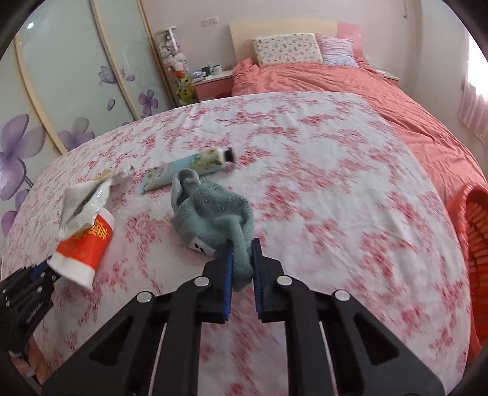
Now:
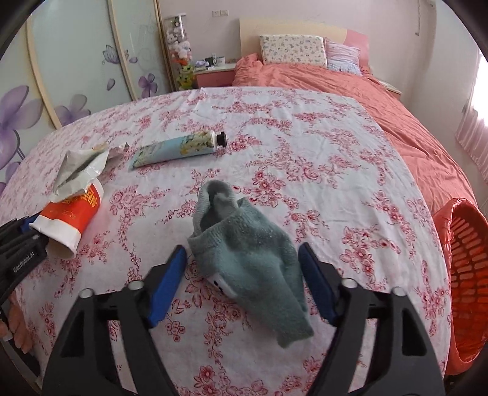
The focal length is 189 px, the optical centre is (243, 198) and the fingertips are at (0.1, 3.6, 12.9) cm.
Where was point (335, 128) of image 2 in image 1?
[342, 129]
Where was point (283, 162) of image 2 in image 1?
[294, 172]
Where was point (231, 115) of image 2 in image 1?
[236, 127]
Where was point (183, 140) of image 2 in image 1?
[191, 160]
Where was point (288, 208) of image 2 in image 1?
[304, 220]
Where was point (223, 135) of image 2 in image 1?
[230, 150]
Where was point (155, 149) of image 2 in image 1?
[164, 171]
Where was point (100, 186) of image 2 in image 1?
[109, 215]
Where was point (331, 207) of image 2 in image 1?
[347, 214]
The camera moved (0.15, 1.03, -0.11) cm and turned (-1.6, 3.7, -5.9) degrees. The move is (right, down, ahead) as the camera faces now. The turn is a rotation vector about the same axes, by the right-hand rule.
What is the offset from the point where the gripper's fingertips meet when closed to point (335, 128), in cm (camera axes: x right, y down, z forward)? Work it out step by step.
In image 1: (342, 129)
Lens distortion: too large to triangulate
Depth by eye ~ 22.5 cm
Right of the camera ~ 12.8 cm
Down from the camera ~ -9.8 cm
From the fingertips = (right, down, depth) - fingertips = (12.8, -9.8, 22.5) - (0.1, 3.6, 12.9) = (12.7, -13.4, 9.6) cm
Would the fingertips close on that exact spot? no
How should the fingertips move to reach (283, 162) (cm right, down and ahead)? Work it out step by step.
In image 1: (294, 172)
Lens distortion: small
Corrected for the turn = (294, 172) rotated by (1.6, -3.7, 5.9) degrees = (284, 172)
Shift in y = 172 - 162 = 10 px
Pixels from centre = 172 - 198 = -26 px
Depth = (focal length * move down - pixels from centre * move ahead) / shift = (189 * 1.03 - (-26) * (-0.11)) / 10 = (194.67 - 2.86) / 10 = 191.81 / 10 = 19.2 cm
Right of the camera ~ 4.2 cm
Down from the camera ~ -3.8 cm
From the fingertips = (right, down, depth) - fingertips = (4.2, -3.8, 19.2) - (0.1, 3.6, 12.9) = (4.1, -7.4, 6.3) cm
Would the fingertips close on that exact spot? no
